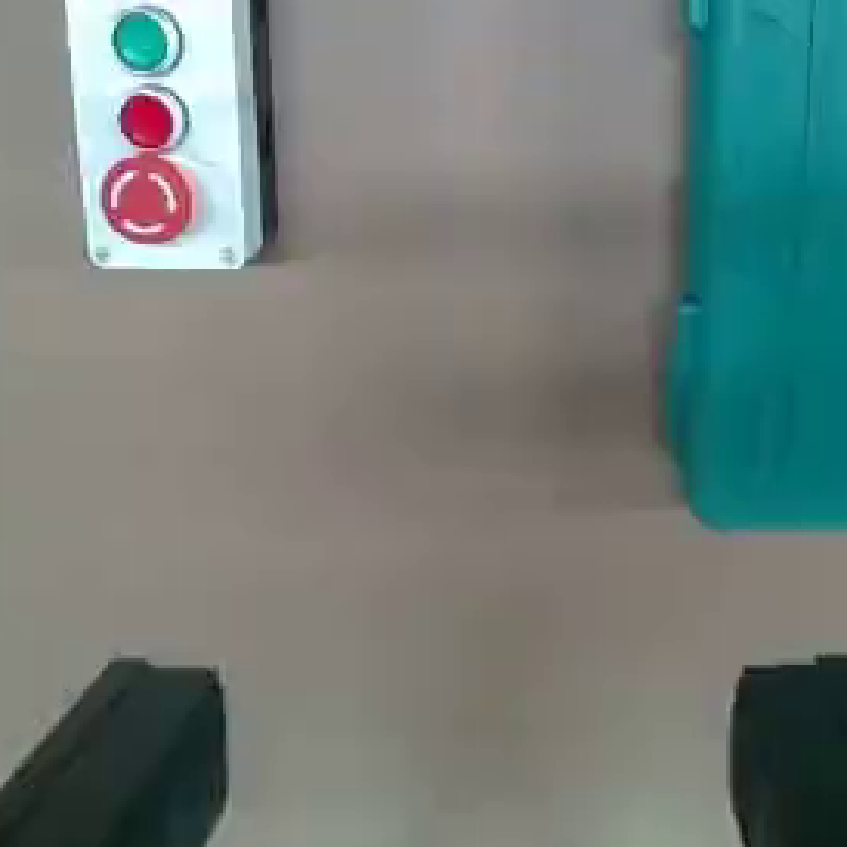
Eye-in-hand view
Operator: To grasp the red button, what opening width is needed? Tell me briefly.
Robot: It's about 3.8 centimeters across.
Operator: What's the depth of the box in this frame? Tell me briefly.
Robot: Looks like 50.7 centimeters.
Operator: how far away is the red button from the camera in this shot
Tell me briefly.
Robot: Maybe 50.8 centimeters.
